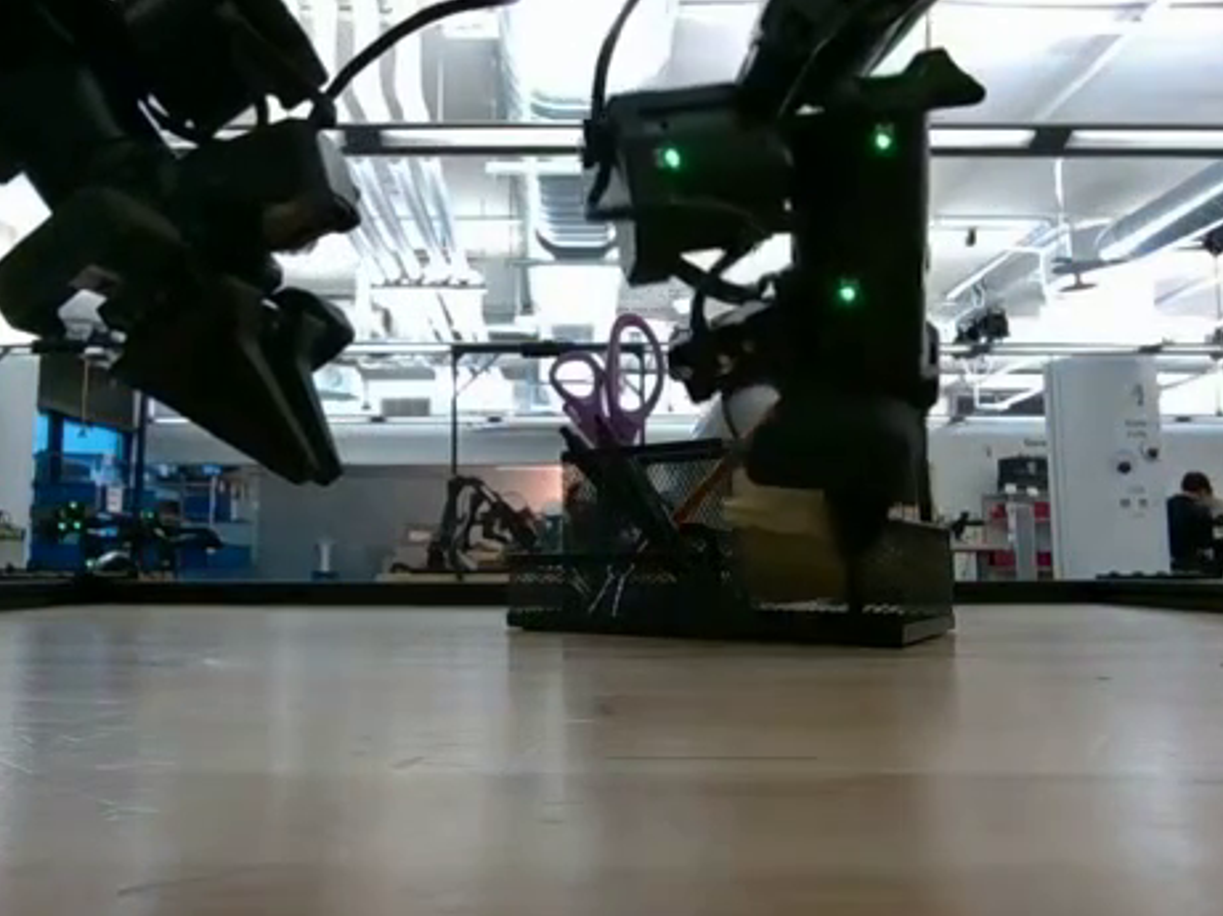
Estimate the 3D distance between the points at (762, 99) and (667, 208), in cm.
6.0
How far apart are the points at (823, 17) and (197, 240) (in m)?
0.255
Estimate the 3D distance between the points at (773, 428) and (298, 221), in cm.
21.4
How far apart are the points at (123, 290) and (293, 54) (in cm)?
14.0
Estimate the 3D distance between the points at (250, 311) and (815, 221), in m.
0.228
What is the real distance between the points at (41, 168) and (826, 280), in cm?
32.3
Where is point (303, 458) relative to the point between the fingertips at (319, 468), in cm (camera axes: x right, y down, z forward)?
-0.2, -0.4, -1.4
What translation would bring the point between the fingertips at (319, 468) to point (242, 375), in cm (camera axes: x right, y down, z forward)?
-2.5, -3.6, -1.8
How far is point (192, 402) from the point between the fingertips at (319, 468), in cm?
5.4
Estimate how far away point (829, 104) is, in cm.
36.6
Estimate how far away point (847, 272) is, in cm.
35.2
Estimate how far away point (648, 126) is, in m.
0.337
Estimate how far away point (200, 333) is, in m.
0.332
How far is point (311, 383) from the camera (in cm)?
37.6
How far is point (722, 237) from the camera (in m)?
0.346
